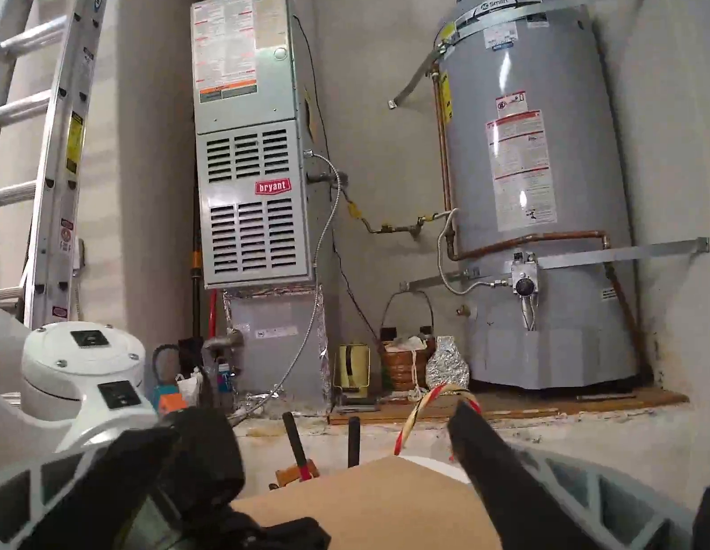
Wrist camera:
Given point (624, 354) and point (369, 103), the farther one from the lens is point (369, 103).
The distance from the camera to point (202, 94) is 1.4 metres.
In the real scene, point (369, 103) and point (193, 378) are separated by 1.5 metres, point to point.
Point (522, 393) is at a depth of 1.5 metres.
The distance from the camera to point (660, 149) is 1.4 metres.
